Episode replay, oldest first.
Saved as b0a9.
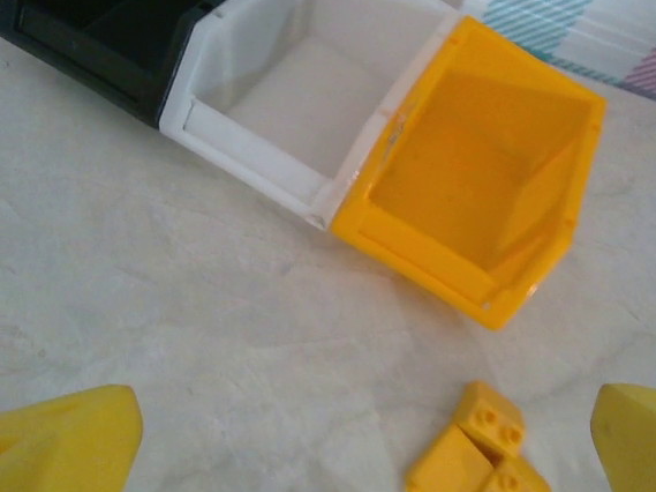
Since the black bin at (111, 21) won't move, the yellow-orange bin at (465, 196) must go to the left in the image to meet it.
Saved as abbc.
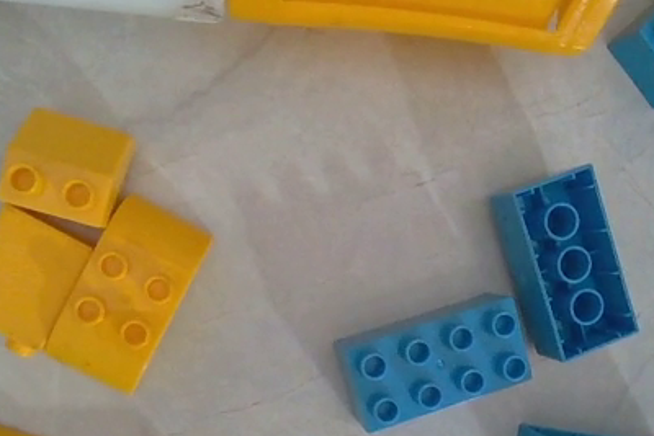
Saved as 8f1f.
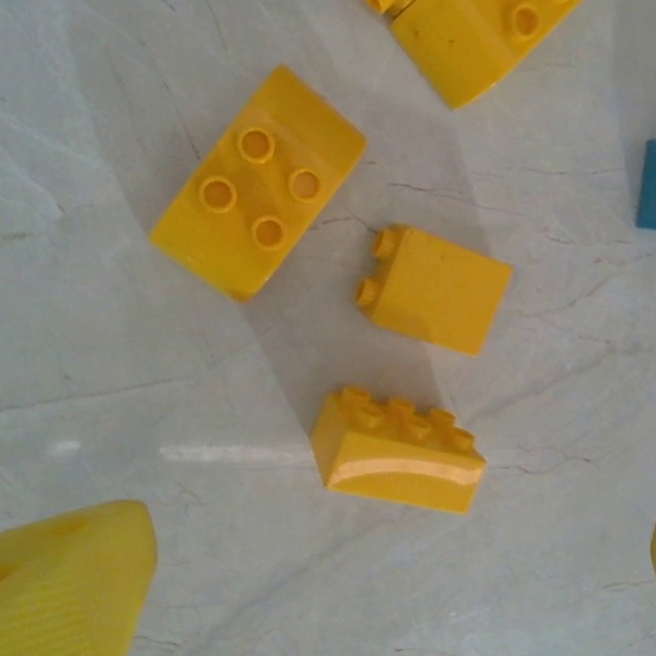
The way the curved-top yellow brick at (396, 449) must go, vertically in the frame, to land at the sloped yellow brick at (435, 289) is up.
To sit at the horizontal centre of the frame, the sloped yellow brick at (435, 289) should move left.
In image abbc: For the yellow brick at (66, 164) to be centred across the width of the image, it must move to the right.
